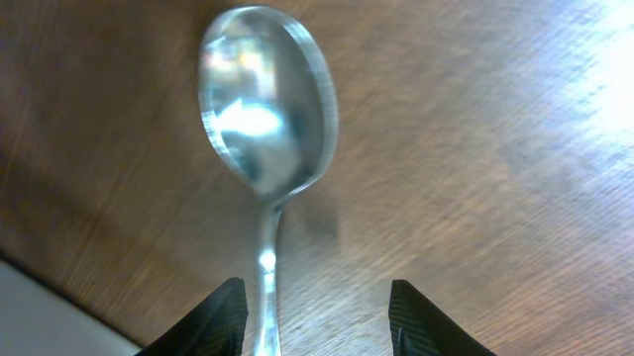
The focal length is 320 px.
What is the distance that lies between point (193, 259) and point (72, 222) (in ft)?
0.210

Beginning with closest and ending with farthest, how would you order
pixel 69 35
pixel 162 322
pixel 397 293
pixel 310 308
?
1. pixel 397 293
2. pixel 69 35
3. pixel 310 308
4. pixel 162 322

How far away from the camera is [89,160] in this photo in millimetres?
137

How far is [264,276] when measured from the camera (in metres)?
0.145

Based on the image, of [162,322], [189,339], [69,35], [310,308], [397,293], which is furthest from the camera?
[162,322]

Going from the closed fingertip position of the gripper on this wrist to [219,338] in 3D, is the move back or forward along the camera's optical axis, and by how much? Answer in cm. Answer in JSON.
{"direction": "back", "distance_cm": 2.2}

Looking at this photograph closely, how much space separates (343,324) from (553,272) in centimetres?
8.7

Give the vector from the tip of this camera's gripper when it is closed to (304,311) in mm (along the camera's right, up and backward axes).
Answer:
(-4, -28, -55)

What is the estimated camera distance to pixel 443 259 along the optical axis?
12.4 cm

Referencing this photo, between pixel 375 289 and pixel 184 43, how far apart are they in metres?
0.120

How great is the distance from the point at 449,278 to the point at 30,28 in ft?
0.601

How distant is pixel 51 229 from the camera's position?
161 mm

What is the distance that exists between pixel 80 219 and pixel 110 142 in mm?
50

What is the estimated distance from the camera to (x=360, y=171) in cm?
11.5

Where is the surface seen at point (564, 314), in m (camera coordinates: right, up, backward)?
(0.097, -0.054, -0.124)

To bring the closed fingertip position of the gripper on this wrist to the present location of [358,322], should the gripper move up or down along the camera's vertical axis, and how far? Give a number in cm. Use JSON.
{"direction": "down", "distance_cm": 3.2}

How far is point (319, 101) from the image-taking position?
0.347 ft

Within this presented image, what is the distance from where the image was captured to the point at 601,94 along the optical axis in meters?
0.091

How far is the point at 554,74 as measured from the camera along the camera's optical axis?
9.1 cm

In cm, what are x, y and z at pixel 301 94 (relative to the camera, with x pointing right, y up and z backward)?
(-0.4, 2.7, -10.6)

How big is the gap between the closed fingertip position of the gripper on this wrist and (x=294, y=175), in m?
0.043

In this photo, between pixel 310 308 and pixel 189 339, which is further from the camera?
pixel 310 308

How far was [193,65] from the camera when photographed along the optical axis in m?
0.111

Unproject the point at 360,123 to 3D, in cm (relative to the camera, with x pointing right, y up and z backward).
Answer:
(1.5, 1.8, -10.8)

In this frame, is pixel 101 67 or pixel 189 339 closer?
pixel 189 339

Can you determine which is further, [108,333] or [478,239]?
[108,333]

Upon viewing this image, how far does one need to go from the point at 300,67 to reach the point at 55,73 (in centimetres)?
9.7
